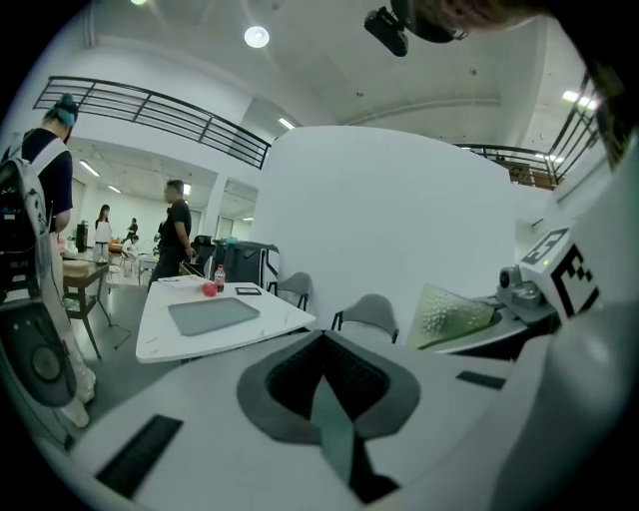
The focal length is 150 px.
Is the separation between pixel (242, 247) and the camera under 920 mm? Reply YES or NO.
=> NO
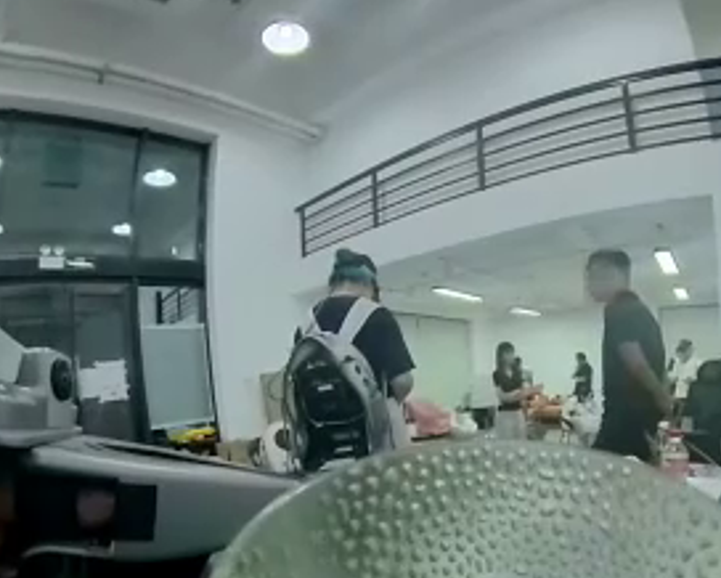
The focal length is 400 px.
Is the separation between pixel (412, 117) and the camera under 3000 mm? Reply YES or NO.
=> NO
